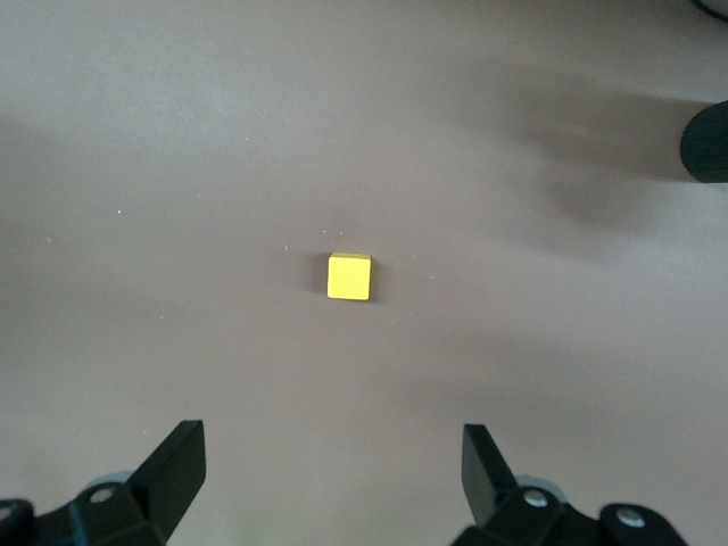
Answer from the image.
Q1. Please find the distance between the yellow block and the gripper's fingertips.
A1. 37.0 cm

